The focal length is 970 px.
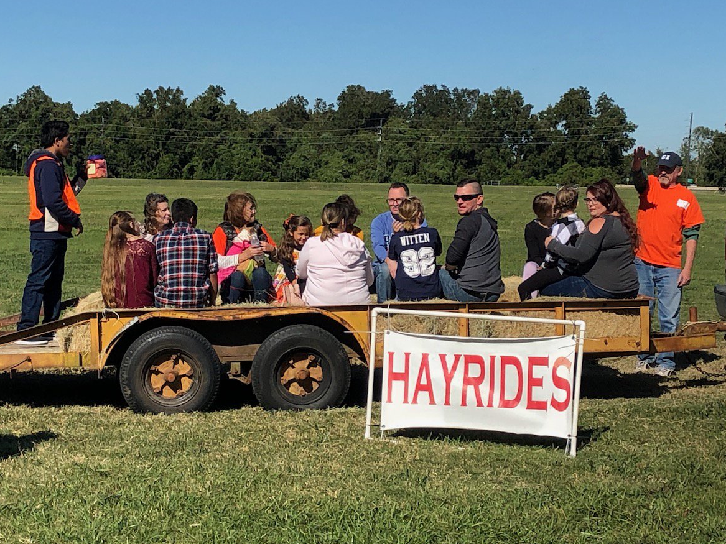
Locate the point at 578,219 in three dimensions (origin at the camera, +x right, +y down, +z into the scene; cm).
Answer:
(219, -53, 982)

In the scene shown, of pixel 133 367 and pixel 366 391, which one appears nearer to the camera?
pixel 133 367

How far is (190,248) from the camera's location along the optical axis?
26.5ft

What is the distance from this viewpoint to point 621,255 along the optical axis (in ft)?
28.6

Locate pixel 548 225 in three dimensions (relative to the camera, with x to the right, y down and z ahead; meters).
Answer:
(2.01, -0.51, 10.44)

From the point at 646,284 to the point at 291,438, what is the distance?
4776 mm

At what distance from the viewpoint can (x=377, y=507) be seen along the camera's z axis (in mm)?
5308

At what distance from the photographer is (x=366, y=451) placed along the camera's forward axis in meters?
6.48

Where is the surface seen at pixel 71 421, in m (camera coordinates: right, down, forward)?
(-2.22, 1.14, 7.37)

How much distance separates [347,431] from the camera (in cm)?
699

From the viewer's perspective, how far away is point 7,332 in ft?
26.6

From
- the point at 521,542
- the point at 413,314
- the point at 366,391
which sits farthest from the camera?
the point at 366,391

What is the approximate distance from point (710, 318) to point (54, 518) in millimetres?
10814

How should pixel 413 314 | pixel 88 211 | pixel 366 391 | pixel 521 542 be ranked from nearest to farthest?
pixel 521 542
pixel 413 314
pixel 366 391
pixel 88 211

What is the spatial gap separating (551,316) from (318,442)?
2.48 m

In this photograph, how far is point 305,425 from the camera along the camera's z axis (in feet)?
23.5

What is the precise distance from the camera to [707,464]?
20.7 feet

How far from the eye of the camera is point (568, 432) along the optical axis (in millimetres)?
6414

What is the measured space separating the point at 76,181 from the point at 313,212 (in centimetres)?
3364

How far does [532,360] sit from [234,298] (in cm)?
378

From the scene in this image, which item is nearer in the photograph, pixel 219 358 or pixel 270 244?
pixel 219 358

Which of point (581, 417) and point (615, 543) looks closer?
point (615, 543)

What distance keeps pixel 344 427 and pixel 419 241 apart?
2293 millimetres
